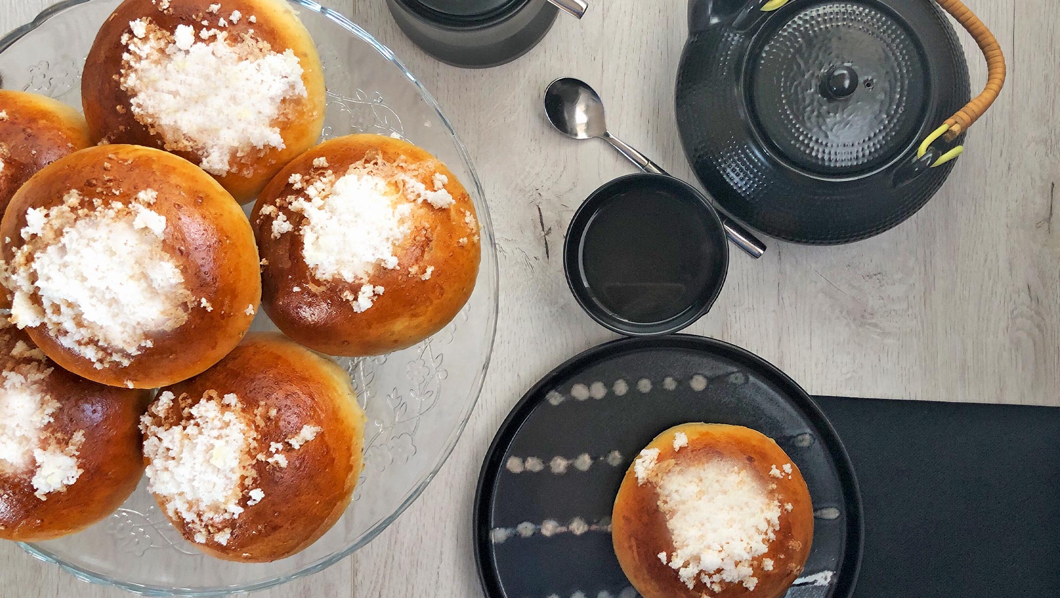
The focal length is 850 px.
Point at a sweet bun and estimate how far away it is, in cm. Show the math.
Position in the image: (365, 245)
Endpoints: (263, 274), (475, 215)
Apparent size = √((475 - 263)² + (274 - 215)²) = 220 px
Physical size ≈ 8.5 cm
Distance from the camera = focal length · physical size / apparent size = 850 · 8.5 / 220 = 32.8 cm
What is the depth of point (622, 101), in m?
0.437
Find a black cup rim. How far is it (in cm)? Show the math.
Position in the image: (575, 258)
Endpoints: (569, 226), (718, 296)
Apparent size = √((718 - 569)² + (296 - 226)²) = 165 px
Physical size ≈ 8.1 cm
Distance from the camera = focal length · physical size / apparent size = 850 · 8.1 / 165 = 41.7 cm
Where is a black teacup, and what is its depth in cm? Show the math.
Position in the image: (646, 254)
Endpoints: (567, 280), (724, 231)
Apparent size = √((724 - 567)² + (280 - 231)²) = 164 px
Physical size ≈ 8.3 cm
Distance from the camera = focal length · physical size / apparent size = 850 · 8.3 / 164 = 43.0 cm
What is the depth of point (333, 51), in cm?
38.1
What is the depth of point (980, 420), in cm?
43.7
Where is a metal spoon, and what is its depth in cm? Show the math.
Position in the image: (591, 124)
Endpoints: (549, 88), (761, 253)
Apparent size = √((761 - 549)² + (253 - 88)²) = 269 px
Physical size ≈ 13.5 cm
Distance from the camera = focal length · physical size / apparent size = 850 · 13.5 / 269 = 42.7 cm
